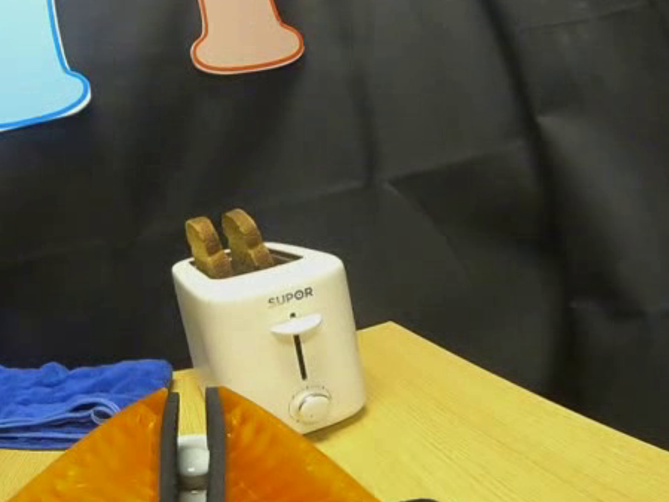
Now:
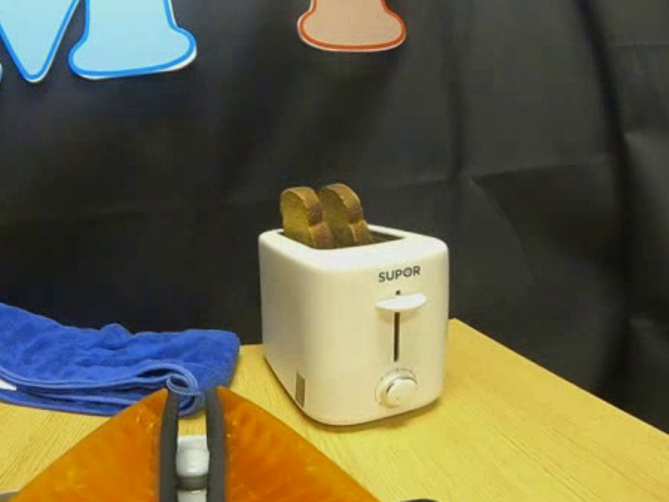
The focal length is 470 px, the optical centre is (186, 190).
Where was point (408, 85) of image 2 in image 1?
[311, 97]
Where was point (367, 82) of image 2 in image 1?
[271, 99]
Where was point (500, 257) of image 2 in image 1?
[427, 256]
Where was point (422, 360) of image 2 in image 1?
[334, 374]
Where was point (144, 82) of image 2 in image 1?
[46, 128]
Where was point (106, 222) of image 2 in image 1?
[27, 266]
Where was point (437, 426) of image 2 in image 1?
[362, 438]
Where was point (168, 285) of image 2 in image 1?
[97, 321]
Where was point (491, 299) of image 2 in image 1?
[420, 298]
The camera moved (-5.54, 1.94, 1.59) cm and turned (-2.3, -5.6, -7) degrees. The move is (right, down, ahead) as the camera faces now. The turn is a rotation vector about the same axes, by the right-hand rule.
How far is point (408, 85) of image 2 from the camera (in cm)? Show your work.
Match in image 1: (311, 97)
Lens distortion: too large to triangulate
Estimated depth: about 56.3 cm
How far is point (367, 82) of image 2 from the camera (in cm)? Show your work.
Match in image 1: (271, 99)
Lens distortion: too large to triangulate
Estimated depth: about 56.3 cm
